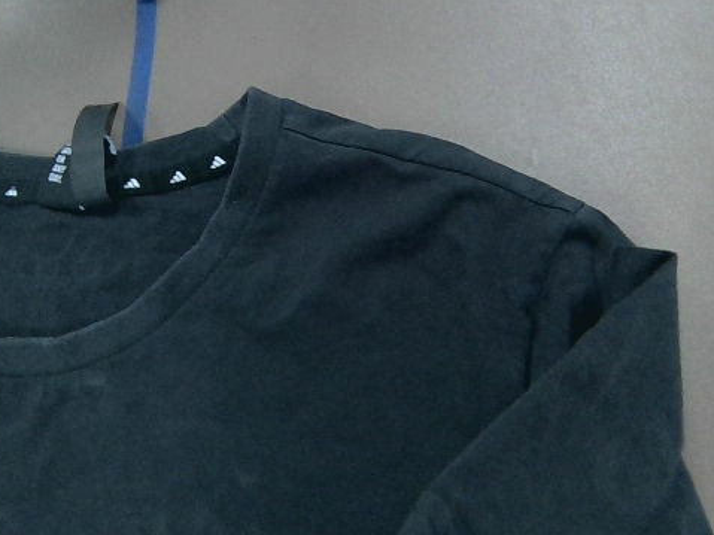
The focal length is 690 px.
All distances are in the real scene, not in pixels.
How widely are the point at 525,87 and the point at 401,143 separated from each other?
59 mm

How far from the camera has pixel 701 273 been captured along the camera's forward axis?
0.870ft

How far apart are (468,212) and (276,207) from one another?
0.259ft

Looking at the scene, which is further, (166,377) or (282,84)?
(282,84)

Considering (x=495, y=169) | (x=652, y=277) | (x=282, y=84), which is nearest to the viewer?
(x=652, y=277)

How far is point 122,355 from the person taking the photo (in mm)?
281

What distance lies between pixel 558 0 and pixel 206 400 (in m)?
0.22

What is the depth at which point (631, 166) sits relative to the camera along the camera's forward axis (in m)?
0.28

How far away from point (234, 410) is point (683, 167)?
0.20 meters

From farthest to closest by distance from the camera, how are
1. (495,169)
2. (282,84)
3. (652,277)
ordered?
1. (282,84)
2. (495,169)
3. (652,277)

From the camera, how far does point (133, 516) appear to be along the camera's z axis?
0.872 feet

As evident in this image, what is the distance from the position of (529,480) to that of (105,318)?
17.9 centimetres

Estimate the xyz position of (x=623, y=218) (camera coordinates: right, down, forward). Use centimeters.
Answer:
(10.5, -1.9, 27.3)

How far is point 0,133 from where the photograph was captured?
1.033ft

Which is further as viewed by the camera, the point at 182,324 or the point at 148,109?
the point at 148,109

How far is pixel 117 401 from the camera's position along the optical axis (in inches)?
10.92

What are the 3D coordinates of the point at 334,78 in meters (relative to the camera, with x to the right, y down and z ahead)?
(-0.010, -0.084, 0.302)

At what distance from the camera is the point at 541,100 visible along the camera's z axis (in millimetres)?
288

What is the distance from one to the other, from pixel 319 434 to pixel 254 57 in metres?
0.17

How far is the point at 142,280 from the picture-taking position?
0.29 m

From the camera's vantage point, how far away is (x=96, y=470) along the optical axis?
0.27 metres

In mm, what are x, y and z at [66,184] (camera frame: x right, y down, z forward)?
(-125, -36, 292)

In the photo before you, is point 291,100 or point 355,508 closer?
point 355,508
